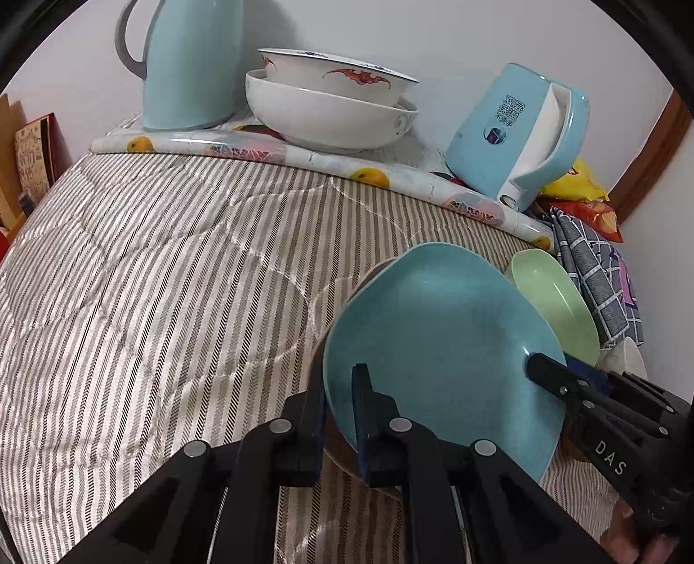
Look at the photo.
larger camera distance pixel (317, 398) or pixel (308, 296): pixel (308, 296)
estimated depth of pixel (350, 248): 0.209 metres
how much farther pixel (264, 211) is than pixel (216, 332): 0.063 metres
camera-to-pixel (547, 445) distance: 0.108 metres
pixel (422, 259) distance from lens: 0.161 metres
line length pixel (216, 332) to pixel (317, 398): 0.086 metres
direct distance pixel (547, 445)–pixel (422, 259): 0.139 metres
